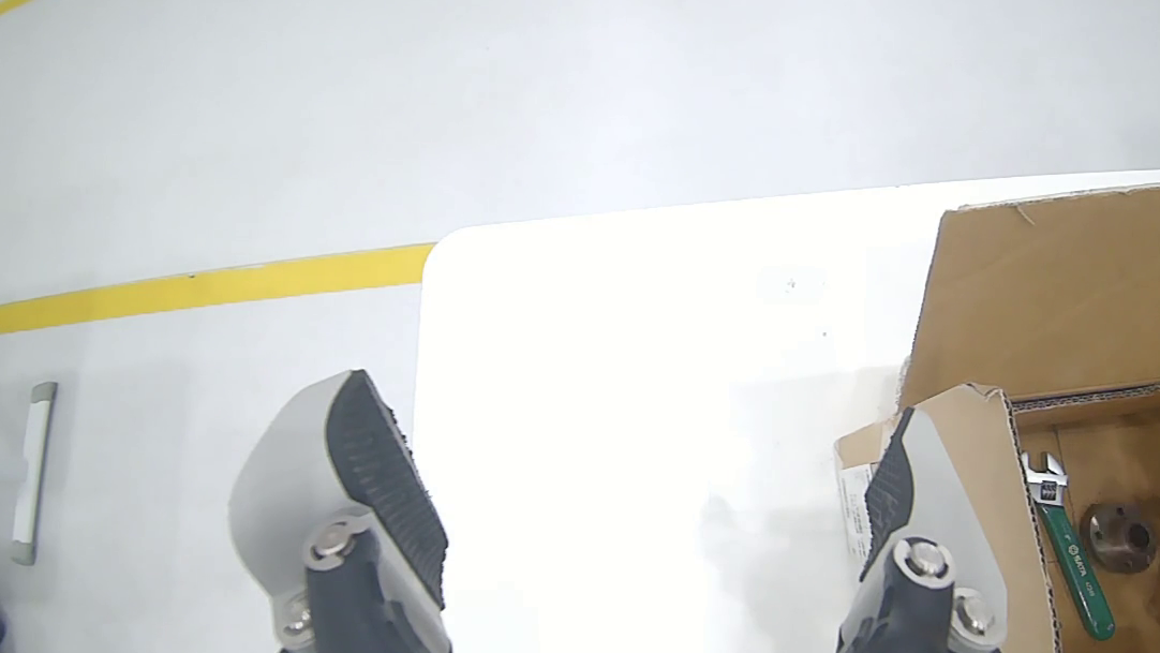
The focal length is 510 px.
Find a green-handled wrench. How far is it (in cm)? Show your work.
Location: (1049, 484)
Edge pixels: (1044, 471), (1099, 640)
Span in the image = √((1099 - 1044)² + (640 - 471)²) = 178 px
Actual span ≈ 13.6 cm
Distance from the camera = focal length × actual span / span in the image = 510 × 13.6 / 178 = 39.0 cm
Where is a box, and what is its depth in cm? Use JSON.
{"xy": [1154, 335], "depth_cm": 24.8}
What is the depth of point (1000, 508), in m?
0.18
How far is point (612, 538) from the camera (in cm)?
45.0
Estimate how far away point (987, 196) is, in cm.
46.4
